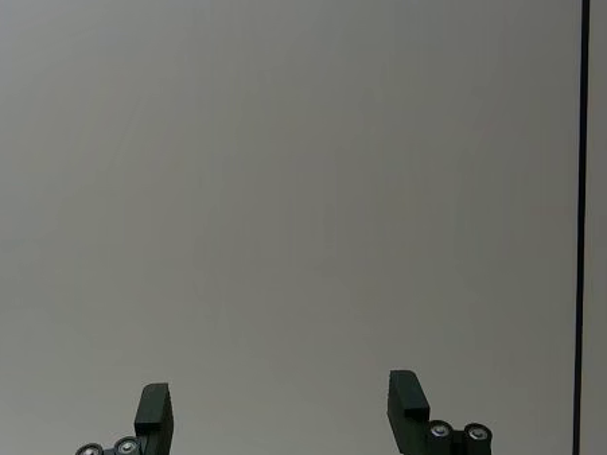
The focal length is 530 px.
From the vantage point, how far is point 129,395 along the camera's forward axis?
46.6cm

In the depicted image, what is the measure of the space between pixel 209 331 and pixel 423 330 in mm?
170

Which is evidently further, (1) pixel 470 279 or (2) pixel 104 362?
(2) pixel 104 362

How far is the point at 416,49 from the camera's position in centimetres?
34.4

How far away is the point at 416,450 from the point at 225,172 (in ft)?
0.934

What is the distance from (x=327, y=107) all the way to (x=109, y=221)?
0.655ft

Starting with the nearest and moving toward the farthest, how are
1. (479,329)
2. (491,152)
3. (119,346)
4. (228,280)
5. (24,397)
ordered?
(491,152) → (479,329) → (228,280) → (119,346) → (24,397)

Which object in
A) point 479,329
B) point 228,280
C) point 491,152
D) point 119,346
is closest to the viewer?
point 491,152

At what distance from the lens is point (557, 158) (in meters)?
0.343

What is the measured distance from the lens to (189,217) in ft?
1.339

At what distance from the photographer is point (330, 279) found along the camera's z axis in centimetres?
39.6

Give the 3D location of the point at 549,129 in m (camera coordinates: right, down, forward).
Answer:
(0.152, -0.061, 0.340)

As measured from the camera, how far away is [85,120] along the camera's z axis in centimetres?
40.4

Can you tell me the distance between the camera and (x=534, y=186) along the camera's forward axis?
350mm

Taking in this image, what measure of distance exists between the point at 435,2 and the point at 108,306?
343 millimetres

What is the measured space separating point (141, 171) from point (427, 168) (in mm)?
213

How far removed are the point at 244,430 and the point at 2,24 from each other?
381 mm

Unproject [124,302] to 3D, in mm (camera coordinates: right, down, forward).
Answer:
(-153, 64, 441)

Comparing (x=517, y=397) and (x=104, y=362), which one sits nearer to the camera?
(x=517, y=397)

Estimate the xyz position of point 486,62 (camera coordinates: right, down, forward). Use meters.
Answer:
(0.113, -0.102, 0.338)

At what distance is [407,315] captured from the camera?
0.391m

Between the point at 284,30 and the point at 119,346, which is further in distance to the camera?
the point at 119,346

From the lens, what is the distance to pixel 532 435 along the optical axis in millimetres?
394
